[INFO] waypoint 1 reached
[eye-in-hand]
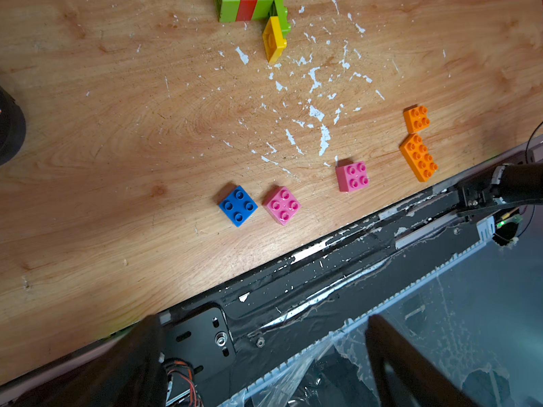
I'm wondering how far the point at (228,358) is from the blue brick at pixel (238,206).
6.6 in
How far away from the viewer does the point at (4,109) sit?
7.0 in
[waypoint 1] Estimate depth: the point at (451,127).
15.6 in
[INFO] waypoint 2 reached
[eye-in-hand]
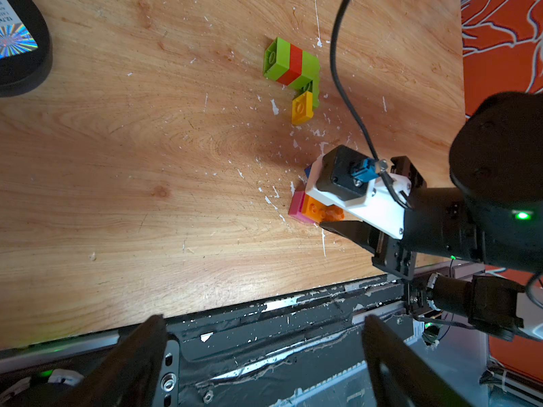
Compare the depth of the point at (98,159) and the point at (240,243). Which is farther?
The point at (240,243)
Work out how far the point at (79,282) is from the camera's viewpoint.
7.3 in
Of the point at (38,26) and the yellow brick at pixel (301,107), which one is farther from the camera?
The yellow brick at pixel (301,107)
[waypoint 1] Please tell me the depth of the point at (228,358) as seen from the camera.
10.6 in
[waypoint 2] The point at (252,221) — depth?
10.9 in
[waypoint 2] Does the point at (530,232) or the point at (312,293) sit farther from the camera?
The point at (312,293)
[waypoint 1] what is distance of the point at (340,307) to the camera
12.6 in
